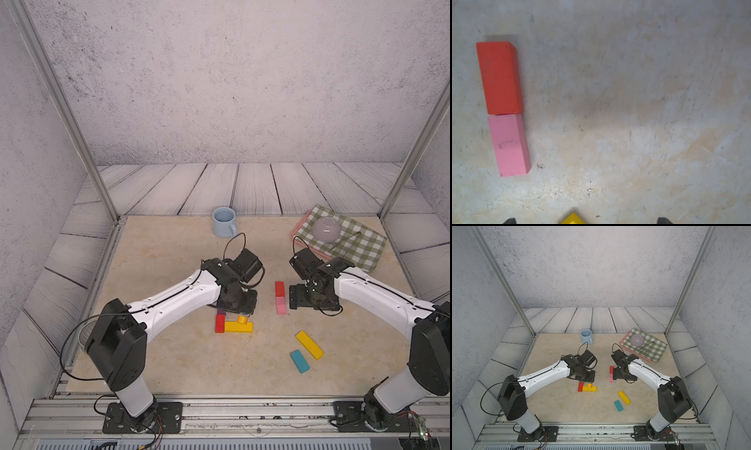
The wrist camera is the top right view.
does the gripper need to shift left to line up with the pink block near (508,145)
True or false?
True.
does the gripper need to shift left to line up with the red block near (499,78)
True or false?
True.
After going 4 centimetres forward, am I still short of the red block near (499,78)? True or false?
True.
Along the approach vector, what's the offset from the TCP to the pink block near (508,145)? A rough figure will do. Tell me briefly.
6 centimetres along the approach axis.
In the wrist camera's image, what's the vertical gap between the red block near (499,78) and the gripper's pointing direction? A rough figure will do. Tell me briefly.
7 centimetres up in the wrist view.
